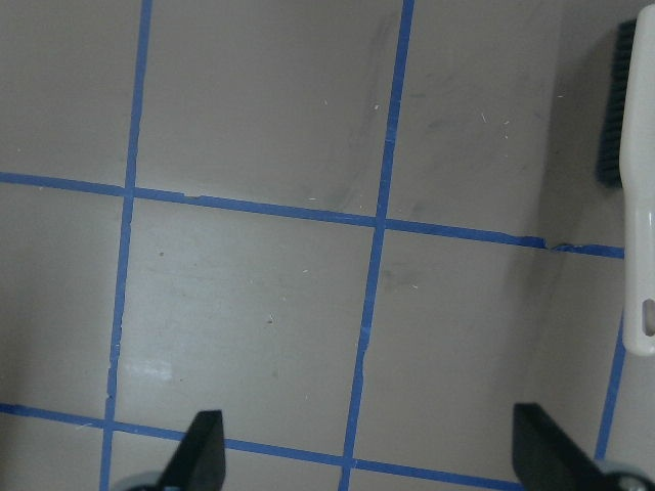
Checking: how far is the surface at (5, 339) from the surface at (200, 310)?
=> Somewhere around 20.7cm.
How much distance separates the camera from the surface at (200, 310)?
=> Roughly 46.7cm.
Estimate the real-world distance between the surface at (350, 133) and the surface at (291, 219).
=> I get 9.8cm.
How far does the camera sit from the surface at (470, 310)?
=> Looks like 44.9cm.
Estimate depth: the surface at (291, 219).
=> I'd estimate 45.3cm.
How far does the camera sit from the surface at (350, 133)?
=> Around 44.2cm.
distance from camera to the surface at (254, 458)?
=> 47.7cm or so.
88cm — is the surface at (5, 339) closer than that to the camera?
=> yes
